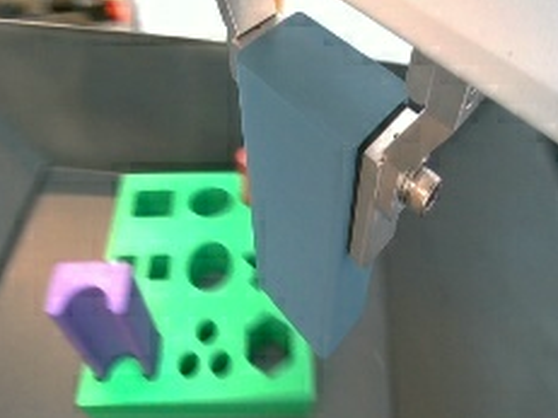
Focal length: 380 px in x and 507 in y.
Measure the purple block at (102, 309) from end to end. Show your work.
Actual size: about 10.4 cm
Endpoints: (102, 262), (102, 375)
Size in pixels = 375 - 262 = 113 px
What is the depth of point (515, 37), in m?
0.06
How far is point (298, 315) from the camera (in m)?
0.18
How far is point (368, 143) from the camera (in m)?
0.11
